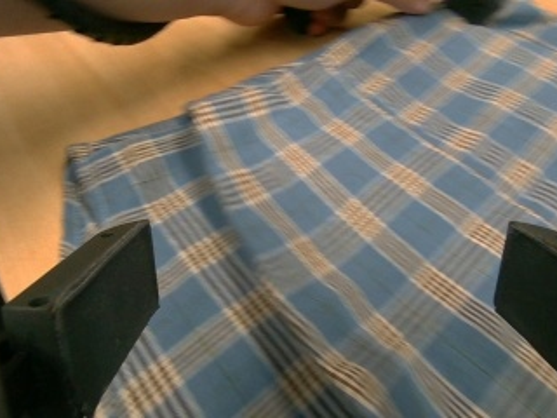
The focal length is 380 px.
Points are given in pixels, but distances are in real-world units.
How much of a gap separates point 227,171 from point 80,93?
0.393 feet

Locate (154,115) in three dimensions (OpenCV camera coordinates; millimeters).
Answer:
(-73, -55, 225)

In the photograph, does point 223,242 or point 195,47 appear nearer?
point 223,242

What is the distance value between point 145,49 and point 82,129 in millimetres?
85

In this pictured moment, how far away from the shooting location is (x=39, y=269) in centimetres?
16.4

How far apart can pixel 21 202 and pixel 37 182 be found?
1.4 centimetres

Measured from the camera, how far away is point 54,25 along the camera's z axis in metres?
0.212

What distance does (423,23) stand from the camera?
0.270 meters

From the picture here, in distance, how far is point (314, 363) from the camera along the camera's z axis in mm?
139

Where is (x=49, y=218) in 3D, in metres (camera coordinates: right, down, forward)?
(-0.107, 0.005, 0.180)

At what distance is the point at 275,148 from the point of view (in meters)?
0.204

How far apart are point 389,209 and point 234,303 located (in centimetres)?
8.5

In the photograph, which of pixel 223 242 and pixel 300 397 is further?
pixel 223 242

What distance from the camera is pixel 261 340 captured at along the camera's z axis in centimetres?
14.4

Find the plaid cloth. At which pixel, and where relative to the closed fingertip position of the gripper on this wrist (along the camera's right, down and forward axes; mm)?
(375,201), offset (35, -10, 71)

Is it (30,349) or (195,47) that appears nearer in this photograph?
(30,349)

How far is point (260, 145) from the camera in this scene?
0.205 m

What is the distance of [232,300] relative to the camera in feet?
0.506
